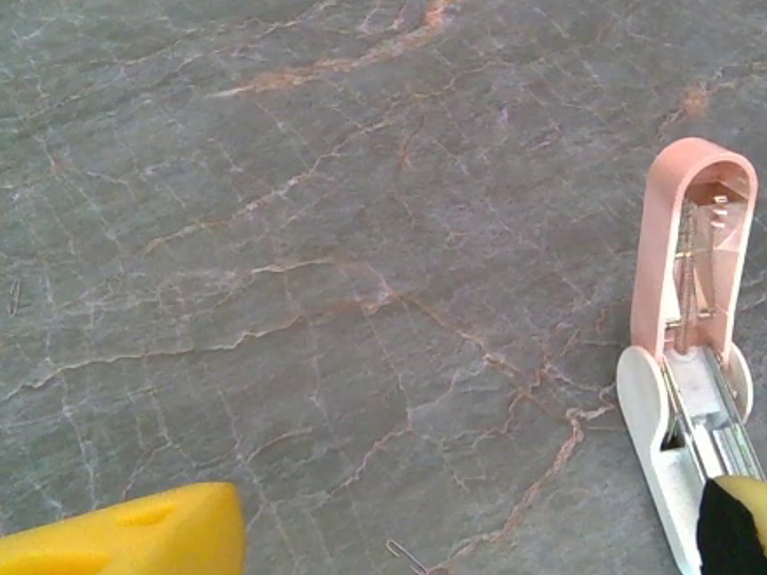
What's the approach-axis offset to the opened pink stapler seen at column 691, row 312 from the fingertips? 86 mm
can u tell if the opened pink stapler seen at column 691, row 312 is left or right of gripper right
